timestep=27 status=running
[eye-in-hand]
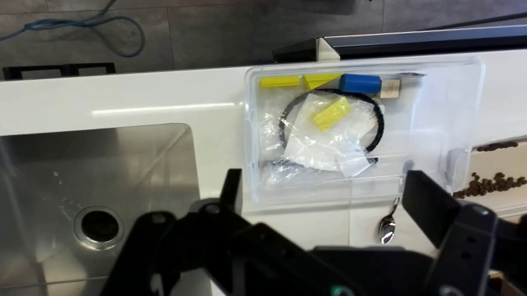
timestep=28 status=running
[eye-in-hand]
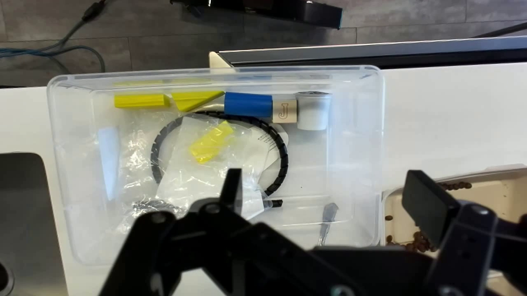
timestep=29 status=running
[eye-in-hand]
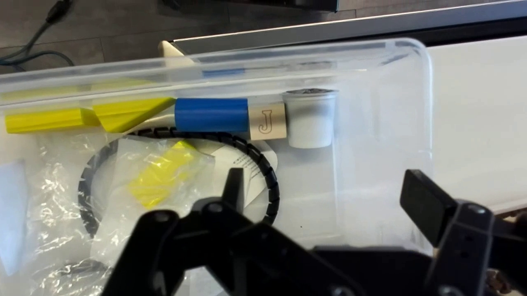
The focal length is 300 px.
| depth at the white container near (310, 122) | 27 centimeters |
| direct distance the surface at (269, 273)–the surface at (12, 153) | 29 centimeters |
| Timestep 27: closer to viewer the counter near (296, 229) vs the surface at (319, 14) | The counter near (296, 229) |
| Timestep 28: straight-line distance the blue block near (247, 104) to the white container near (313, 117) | 9 centimeters |
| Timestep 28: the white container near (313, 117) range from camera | 40 centimeters |
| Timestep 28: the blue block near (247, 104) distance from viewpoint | 39 centimeters |
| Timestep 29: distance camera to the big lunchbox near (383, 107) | 29 centimeters |
